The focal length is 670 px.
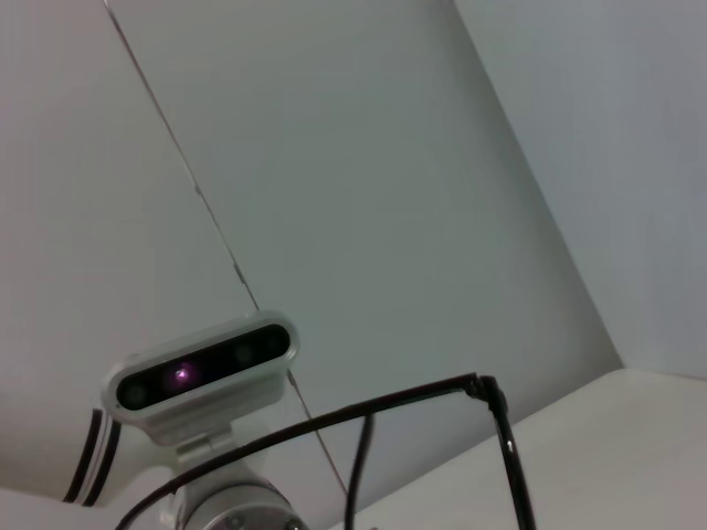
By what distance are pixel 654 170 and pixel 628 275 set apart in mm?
160

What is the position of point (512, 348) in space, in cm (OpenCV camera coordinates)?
(19.1, 10.3, 84.9)

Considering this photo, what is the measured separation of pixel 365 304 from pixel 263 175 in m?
0.19

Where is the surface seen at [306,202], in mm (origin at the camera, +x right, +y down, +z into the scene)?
(-64, -75, 783)

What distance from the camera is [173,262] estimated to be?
0.74 m

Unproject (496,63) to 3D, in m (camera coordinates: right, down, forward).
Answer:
(0.167, -0.250, 0.827)

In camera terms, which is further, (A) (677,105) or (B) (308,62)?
(B) (308,62)

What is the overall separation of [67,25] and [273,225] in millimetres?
299

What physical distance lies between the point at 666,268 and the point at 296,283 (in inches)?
16.01

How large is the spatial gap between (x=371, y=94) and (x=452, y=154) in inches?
4.85

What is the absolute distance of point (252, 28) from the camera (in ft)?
2.51

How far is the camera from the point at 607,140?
0.71 metres

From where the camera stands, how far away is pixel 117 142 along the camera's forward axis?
72.8 centimetres

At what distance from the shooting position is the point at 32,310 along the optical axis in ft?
2.33

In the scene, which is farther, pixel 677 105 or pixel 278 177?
pixel 278 177

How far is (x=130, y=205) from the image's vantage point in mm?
733

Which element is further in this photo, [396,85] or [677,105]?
[396,85]

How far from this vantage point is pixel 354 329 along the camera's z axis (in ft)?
2.61

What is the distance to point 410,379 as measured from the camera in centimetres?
81.5

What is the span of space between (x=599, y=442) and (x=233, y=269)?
437mm

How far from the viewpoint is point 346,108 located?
0.79 metres
